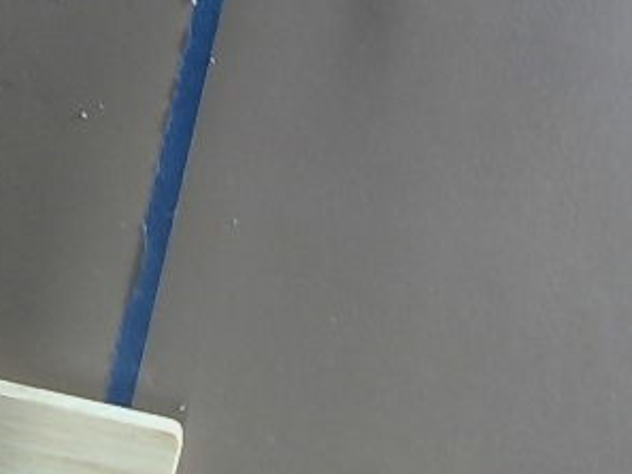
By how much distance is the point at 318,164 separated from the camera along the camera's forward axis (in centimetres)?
35.3

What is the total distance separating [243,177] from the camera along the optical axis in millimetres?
351

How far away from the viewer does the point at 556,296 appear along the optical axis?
0.366 meters

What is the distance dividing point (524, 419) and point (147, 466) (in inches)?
5.37

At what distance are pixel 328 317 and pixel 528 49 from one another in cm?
12.1

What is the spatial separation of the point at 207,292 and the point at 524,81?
0.452 ft

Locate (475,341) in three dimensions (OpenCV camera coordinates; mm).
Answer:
(58, 37, 365)

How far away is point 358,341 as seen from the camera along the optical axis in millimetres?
360

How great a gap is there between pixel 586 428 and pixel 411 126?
12.8 centimetres

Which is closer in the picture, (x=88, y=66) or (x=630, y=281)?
(x=88, y=66)

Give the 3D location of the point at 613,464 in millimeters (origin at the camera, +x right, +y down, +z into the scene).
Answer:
(109, 83, 373)

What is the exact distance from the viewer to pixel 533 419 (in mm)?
369

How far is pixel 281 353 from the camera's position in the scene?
1.175 feet

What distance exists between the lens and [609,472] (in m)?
0.374

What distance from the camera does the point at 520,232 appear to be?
0.363 m

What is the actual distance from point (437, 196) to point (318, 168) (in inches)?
1.75

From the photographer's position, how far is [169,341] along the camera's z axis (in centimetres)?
35.4

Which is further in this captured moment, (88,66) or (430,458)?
(430,458)

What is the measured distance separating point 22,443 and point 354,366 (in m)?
0.118

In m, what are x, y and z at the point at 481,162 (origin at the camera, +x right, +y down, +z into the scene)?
(0.060, -0.027, 0.359)
